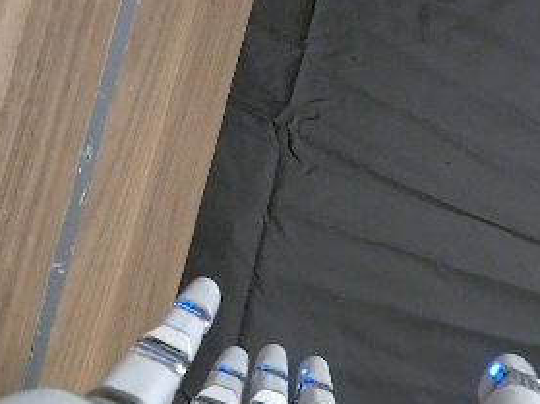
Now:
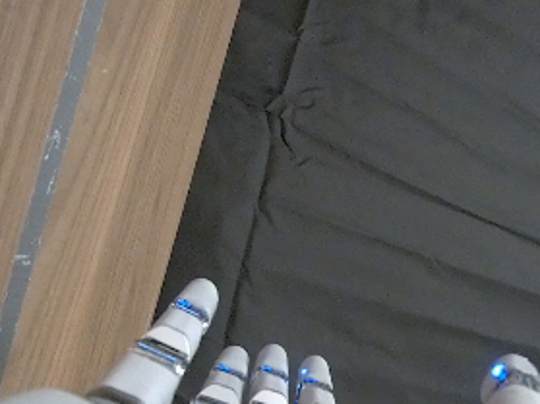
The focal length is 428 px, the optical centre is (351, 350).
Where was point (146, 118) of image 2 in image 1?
[165, 132]
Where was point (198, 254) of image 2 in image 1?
[211, 261]
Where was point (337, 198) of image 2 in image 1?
[344, 204]
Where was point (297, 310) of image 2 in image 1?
[306, 314]
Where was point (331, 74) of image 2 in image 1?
[336, 84]
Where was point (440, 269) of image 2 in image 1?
[446, 272]
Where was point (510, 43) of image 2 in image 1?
[509, 50]
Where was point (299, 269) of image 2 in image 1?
[308, 275]
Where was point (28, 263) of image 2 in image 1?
[62, 271]
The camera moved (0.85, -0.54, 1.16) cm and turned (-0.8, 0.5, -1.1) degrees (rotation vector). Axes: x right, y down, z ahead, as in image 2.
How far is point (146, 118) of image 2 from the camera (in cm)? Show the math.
In image 1: (165, 132)
Lens distortion: small, but non-square pixels can throw off triangulation
Depth by eye ~ 33.2 cm
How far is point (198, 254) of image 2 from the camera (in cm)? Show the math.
In image 1: (211, 261)
Lens distortion: small, but non-square pixels can throw off triangulation
Depth by eye ~ 55.8 cm
